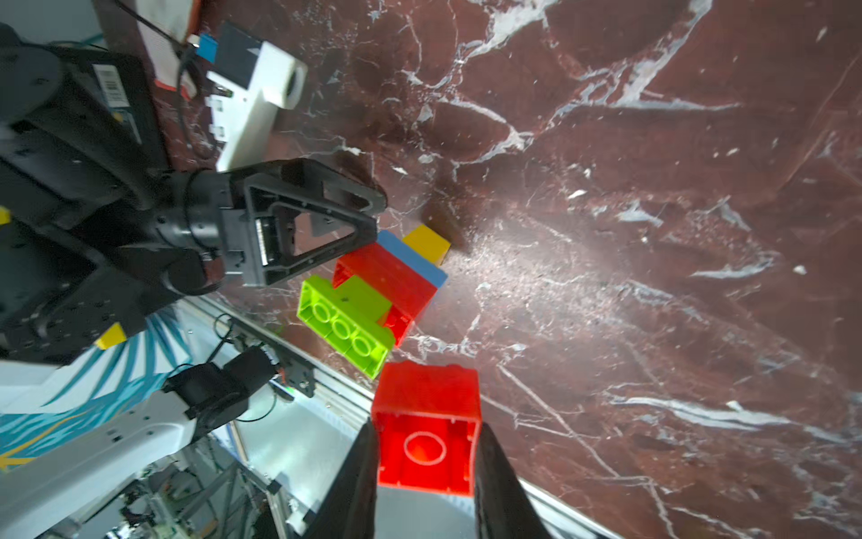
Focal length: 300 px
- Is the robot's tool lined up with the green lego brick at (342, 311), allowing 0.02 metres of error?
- nope
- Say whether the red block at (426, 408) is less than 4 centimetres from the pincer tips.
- yep
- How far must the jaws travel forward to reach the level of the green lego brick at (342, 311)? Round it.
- 0.08 metres
